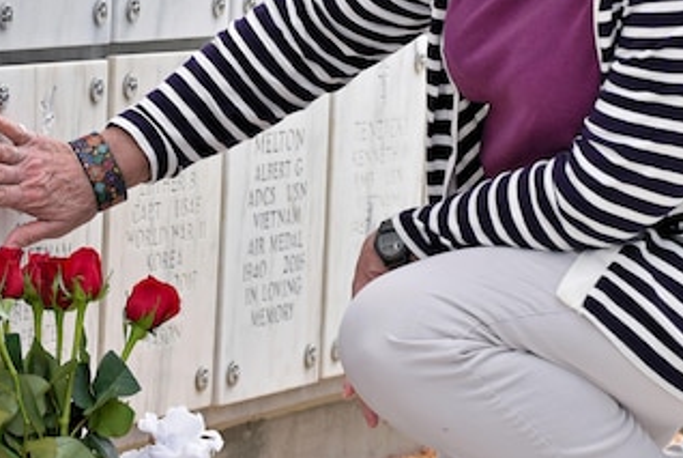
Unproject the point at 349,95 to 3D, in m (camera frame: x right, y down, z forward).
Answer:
(0.01, -0.22, 4.17)

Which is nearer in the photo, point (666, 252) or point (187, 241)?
point (666, 252)

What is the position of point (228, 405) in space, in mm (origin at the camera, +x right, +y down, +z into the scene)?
(-181, 282, 3999)

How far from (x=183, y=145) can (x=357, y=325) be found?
401 mm

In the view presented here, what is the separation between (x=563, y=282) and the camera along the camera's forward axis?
322 cm

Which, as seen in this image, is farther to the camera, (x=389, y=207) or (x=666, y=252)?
(x=389, y=207)

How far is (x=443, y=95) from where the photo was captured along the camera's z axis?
3484mm

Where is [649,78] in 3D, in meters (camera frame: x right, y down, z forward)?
(0.39, -0.19, 3.12)

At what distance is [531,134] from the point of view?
3.33 meters

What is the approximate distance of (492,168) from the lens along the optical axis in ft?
11.2

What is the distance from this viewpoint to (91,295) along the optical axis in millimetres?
3117

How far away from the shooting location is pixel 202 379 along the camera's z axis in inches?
154

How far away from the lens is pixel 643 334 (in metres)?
3.20

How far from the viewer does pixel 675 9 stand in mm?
3116

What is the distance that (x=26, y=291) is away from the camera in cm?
312

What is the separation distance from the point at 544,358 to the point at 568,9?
1.50 ft

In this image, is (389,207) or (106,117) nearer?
(106,117)

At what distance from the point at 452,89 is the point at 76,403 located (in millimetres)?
713

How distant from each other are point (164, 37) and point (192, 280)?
39 cm

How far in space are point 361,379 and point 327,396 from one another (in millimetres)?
990

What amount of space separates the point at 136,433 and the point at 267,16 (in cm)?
70
